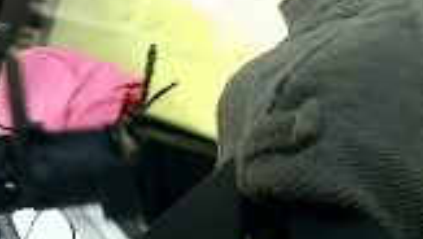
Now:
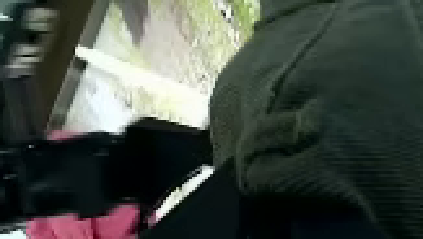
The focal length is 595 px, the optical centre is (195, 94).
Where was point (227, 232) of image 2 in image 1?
on the gripper
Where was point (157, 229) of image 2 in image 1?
on the gripper
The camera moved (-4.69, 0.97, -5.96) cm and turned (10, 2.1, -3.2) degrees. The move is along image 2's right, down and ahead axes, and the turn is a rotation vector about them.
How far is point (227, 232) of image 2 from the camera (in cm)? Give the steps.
Same point in image 1: it moves with the camera, so can't triangulate
Estimated depth ≈ 11.7 cm
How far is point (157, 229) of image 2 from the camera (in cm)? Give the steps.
Same point in image 1: it moves with the camera, so can't triangulate
Estimated depth ≈ 11.7 cm
